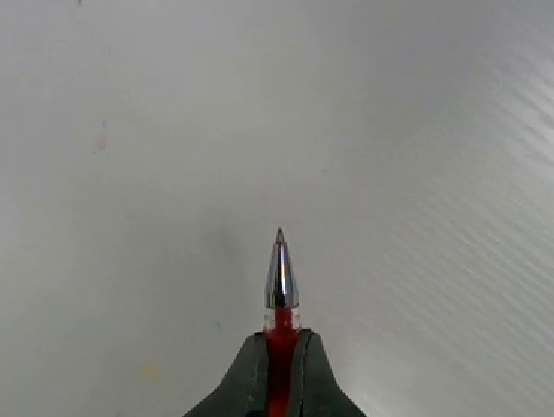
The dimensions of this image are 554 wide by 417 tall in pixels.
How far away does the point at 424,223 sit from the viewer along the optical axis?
182 mm

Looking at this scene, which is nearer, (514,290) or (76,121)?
(514,290)

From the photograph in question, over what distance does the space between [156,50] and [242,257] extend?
7.2cm

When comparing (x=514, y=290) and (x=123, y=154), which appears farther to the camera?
(x=123, y=154)

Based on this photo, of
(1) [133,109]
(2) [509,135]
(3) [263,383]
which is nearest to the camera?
(3) [263,383]

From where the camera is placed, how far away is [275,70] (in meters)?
0.190

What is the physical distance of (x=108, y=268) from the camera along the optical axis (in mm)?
205

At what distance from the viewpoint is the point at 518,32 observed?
0.174m

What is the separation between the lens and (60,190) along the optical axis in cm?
20.7

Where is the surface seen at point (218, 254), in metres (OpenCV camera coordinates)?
(-0.019, 0.016, 0.197)

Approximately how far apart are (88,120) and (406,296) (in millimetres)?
120

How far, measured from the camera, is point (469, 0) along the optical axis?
17.7cm

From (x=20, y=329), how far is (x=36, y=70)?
0.090 metres

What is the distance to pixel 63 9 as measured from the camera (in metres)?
0.203

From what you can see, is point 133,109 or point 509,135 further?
point 133,109

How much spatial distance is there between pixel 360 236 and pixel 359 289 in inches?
0.66

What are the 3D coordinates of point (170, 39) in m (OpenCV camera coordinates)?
(-0.033, -0.053, 0.196)

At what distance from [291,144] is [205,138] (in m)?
0.028

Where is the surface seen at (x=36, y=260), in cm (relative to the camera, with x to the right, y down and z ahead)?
(-8.4, 1.9, 21.0)

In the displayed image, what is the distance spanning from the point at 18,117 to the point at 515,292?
174 millimetres

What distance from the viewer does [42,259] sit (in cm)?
21.0

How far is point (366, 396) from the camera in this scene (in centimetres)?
18.9

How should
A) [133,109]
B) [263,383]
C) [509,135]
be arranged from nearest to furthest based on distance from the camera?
1. [263,383]
2. [509,135]
3. [133,109]
